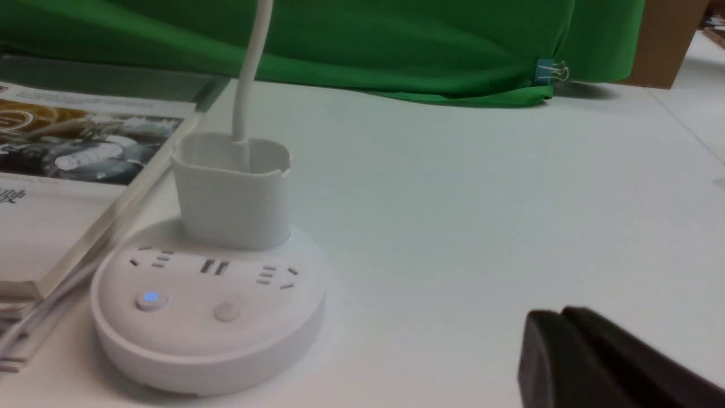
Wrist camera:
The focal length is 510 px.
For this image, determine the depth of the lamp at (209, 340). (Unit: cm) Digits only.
26
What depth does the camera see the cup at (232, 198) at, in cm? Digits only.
31
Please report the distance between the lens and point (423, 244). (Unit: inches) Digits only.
16
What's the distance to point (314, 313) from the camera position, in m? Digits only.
0.29
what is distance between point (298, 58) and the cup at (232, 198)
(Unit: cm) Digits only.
37
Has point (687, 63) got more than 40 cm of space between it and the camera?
yes
